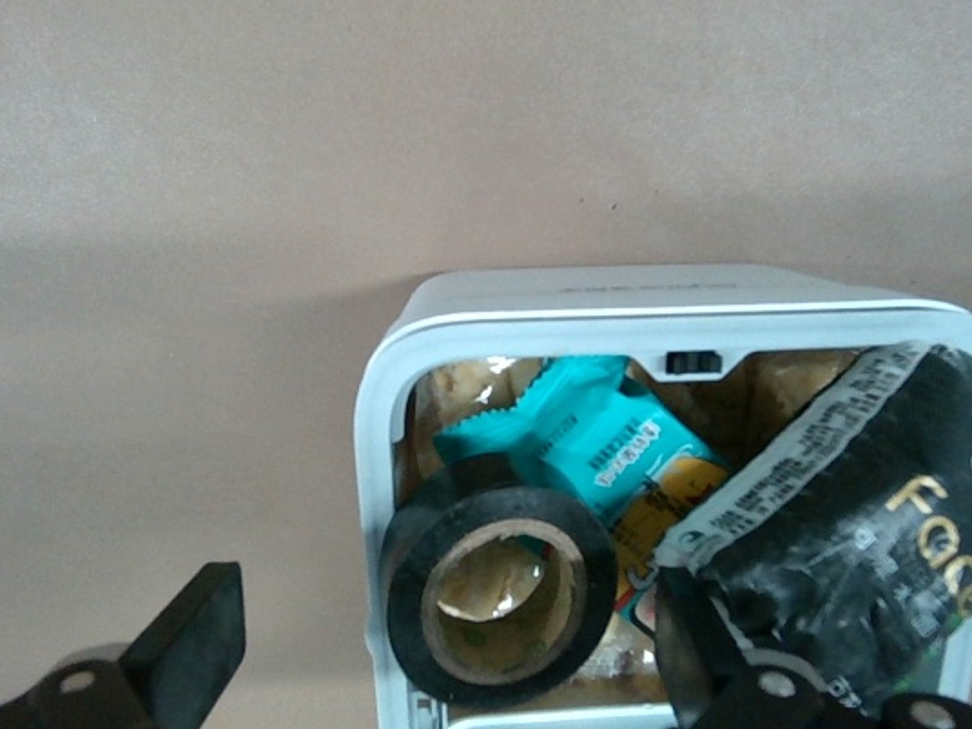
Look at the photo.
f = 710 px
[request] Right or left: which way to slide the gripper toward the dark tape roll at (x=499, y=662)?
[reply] right
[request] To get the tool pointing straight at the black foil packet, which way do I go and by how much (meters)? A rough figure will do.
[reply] 0.09 metres right, 0.03 metres up
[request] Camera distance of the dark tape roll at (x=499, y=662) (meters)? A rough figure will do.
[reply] 0.16 metres
